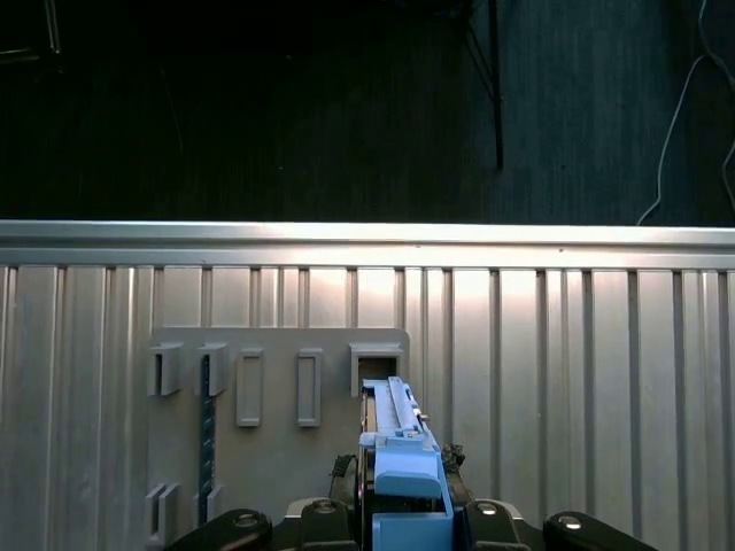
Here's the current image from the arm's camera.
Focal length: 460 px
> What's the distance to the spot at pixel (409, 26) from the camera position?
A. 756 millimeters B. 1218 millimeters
B. 1218 millimeters
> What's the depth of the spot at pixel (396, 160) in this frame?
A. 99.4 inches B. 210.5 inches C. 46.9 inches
C. 46.9 inches
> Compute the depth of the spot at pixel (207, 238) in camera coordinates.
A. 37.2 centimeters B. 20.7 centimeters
A. 37.2 centimeters
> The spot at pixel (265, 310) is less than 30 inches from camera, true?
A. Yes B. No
A. Yes
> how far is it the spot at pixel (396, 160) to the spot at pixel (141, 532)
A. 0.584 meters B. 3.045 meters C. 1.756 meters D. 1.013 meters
D. 1.013 meters
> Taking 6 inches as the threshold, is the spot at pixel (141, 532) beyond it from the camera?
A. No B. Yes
B. Yes
